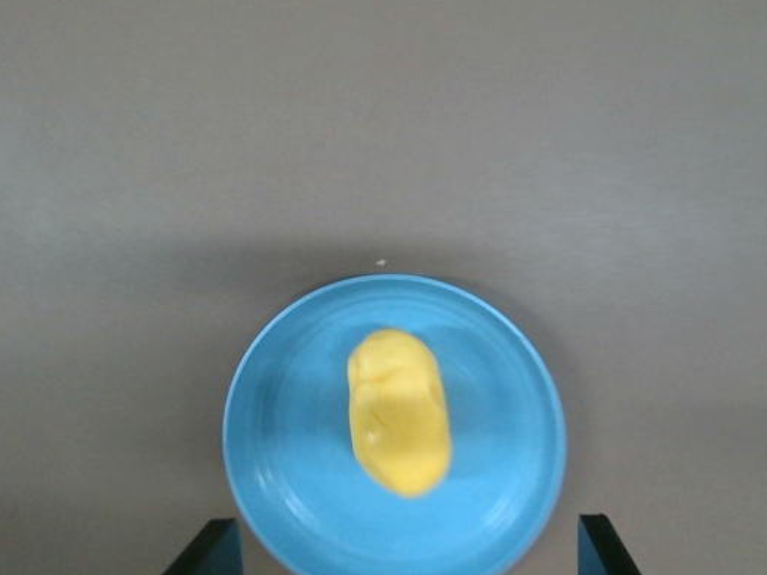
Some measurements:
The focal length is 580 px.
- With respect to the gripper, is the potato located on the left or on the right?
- Left
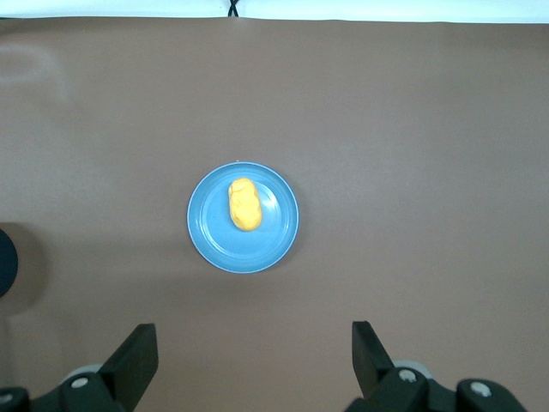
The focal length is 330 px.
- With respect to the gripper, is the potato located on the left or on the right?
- Left
